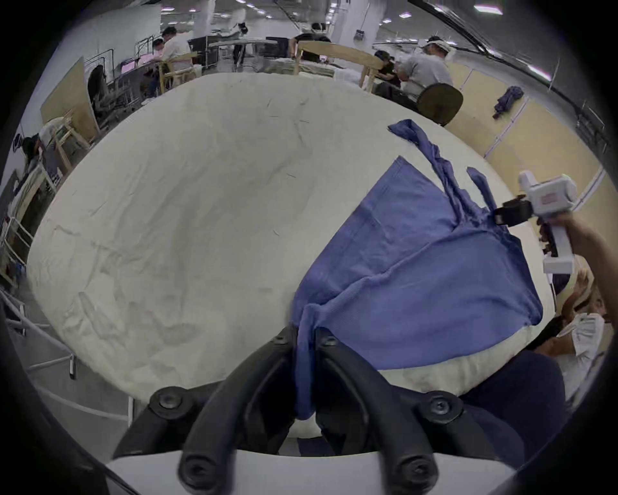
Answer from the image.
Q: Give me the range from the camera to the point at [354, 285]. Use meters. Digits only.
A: 0.164
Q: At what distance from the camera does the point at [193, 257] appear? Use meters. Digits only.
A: 0.150
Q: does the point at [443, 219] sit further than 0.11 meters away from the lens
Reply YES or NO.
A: YES
